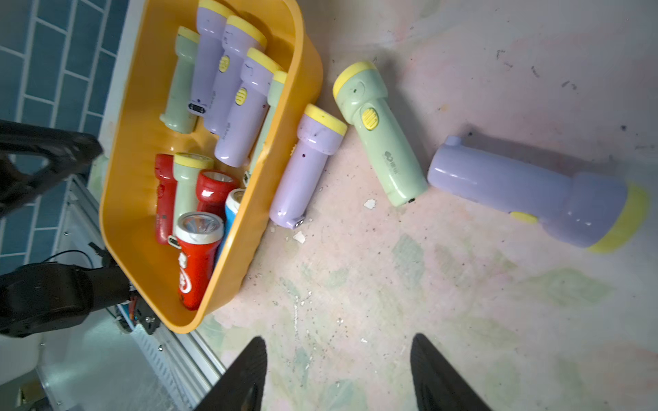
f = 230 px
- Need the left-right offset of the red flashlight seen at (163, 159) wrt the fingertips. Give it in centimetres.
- Should be 22.9 cm left.
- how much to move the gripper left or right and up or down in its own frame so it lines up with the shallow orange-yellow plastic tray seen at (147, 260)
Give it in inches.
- You'd move 10.6 in left and 4.7 in down.
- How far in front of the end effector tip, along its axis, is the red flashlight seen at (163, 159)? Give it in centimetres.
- Something like 24.3 cm.
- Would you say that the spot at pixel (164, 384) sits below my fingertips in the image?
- Yes.
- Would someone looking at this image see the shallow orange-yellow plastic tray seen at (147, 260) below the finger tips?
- No.
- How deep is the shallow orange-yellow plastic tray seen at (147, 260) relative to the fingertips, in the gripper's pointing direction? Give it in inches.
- Estimated 8.1 in.
